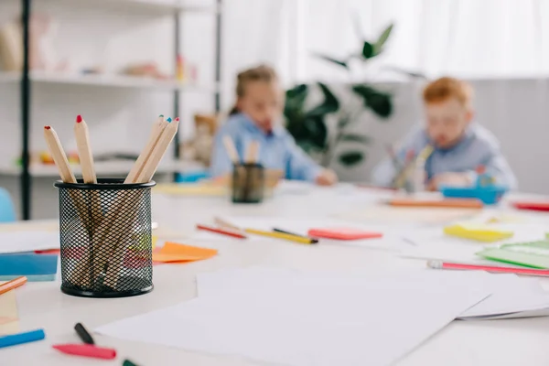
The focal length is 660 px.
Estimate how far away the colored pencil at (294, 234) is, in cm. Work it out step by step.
Opposite edges: (272, 229), (318, 242)
Real span across the line of sight ≈ 7.9 cm
Span in pixels = √((318 - 272)² + (242 - 229)²) = 48 px
Depth = focal length · real span / span in pixels = 660 · 7.9 / 48 = 108.6 cm
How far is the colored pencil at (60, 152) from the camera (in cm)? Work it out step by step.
Opposite edges: (46, 125), (70, 182)
Real span across the line of sight ≈ 6.3 cm
Span in pixels = √((70 - 46)² + (182 - 125)²) = 62 px
Depth = focal length · real span / span in pixels = 660 · 6.3 / 62 = 67.1 cm
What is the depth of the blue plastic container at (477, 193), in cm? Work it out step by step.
Opposite edges: (440, 192), (505, 192)
Real span across the line of sight ≈ 16.3 cm
Span in pixels = 505 - 440 = 65 px
Depth = focal length · real span / span in pixels = 660 · 16.3 / 65 = 165.5 cm
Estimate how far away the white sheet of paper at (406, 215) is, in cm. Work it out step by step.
Opposite edges: (337, 212), (465, 218)
Real span across the line of sight ≈ 27.5 cm
Span in pixels = √((465 - 337)² + (218 - 212)²) = 128 px
Depth = focal length · real span / span in pixels = 660 · 27.5 / 128 = 141.8 cm
